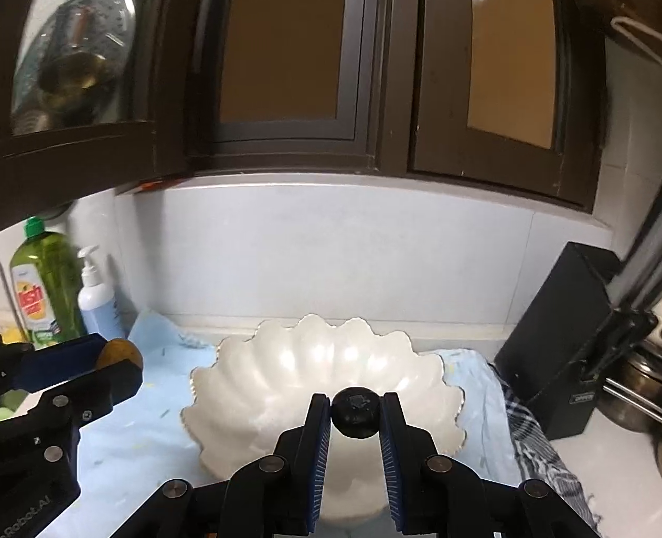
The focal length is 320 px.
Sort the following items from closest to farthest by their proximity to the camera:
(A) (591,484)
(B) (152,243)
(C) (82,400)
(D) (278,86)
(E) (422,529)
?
(E) (422,529) → (C) (82,400) → (A) (591,484) → (B) (152,243) → (D) (278,86)

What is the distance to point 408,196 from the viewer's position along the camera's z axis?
38.6 centimetres

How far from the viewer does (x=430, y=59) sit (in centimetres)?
37.3

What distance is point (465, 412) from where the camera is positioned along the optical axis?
13.36 inches

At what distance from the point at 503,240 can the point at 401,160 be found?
18.1 centimetres

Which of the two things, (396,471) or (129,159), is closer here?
(396,471)

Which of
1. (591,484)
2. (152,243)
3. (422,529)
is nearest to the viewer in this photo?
(422,529)

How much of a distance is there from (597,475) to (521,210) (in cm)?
36.7

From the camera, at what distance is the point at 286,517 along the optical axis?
55 millimetres

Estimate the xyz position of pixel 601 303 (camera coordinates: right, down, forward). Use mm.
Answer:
(257, 23, 228)

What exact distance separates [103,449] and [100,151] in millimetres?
325

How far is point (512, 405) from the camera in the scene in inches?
13.57

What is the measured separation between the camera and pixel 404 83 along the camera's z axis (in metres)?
0.392

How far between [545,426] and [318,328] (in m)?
0.324

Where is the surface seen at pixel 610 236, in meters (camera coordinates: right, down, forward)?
(0.464, -0.075, 0.392)

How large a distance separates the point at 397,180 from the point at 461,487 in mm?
410

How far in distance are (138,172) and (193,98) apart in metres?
0.224

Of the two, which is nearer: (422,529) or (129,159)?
(422,529)

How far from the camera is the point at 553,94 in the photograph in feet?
1.288

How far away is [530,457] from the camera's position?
0.271m

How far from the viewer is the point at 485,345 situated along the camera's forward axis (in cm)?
44.4

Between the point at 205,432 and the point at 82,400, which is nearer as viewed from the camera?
the point at 82,400

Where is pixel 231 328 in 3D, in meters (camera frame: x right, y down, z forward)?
(-0.146, 0.084, 0.451)
